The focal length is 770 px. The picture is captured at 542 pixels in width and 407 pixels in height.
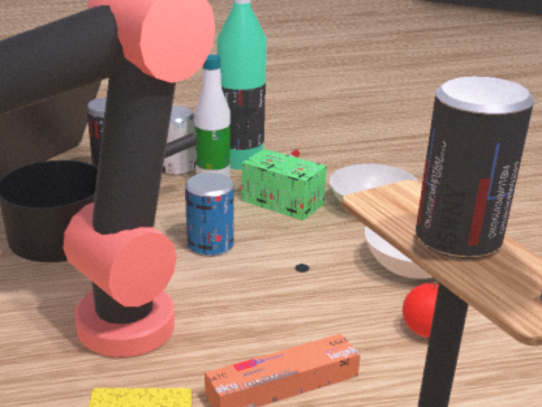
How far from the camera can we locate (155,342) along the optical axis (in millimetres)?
971

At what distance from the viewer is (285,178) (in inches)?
50.19

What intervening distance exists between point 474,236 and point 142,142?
0.425 metres

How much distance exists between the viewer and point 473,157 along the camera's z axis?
0.563 m

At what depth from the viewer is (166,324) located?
0.978m

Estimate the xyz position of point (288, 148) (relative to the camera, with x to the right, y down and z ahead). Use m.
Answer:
(0.033, -0.108, 1.549)

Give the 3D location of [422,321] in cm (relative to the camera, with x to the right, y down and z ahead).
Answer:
(19.0, 14.9, 98.9)

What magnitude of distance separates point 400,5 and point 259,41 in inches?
49.83

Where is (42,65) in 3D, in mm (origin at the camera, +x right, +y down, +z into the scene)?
(-248, -150, 833)

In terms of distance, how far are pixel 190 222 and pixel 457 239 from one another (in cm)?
62.8

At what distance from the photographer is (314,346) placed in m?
0.941

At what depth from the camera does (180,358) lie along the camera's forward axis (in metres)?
0.966

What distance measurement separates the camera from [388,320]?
1053 millimetres

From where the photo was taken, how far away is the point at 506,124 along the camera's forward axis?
55.2 centimetres

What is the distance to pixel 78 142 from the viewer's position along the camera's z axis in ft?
5.053
